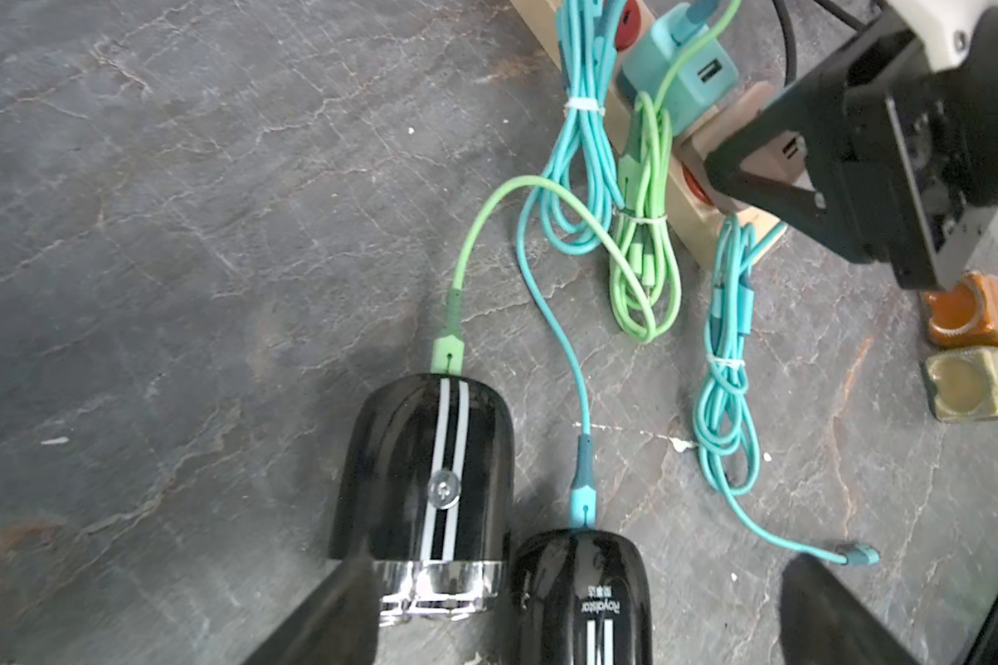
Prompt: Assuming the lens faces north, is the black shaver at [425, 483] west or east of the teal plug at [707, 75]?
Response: west

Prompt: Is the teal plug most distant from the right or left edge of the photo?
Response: left

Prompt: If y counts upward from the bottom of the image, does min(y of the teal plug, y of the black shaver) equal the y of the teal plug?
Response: no

